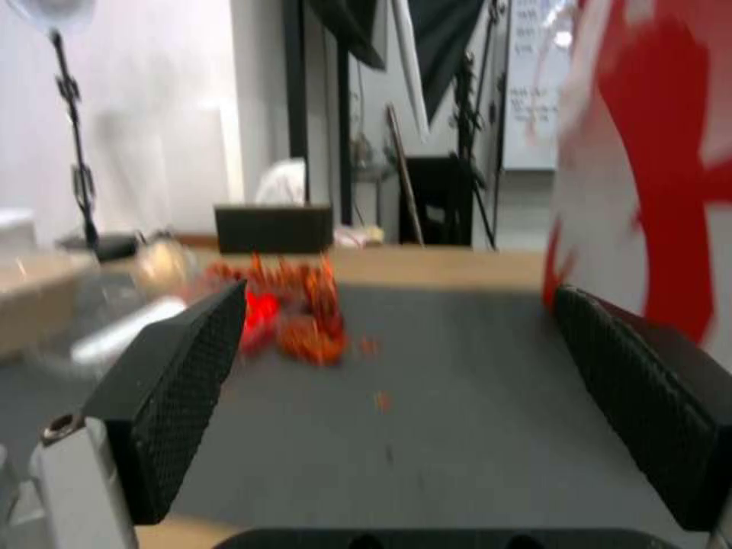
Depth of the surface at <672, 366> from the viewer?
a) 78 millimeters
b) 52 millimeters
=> a) 78 millimeters
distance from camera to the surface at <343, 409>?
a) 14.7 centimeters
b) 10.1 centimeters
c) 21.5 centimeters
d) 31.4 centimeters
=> d) 31.4 centimeters
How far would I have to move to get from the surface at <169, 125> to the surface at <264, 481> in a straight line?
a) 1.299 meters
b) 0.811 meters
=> b) 0.811 meters
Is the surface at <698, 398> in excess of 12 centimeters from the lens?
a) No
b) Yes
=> a) No
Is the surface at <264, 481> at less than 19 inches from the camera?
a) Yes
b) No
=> a) Yes
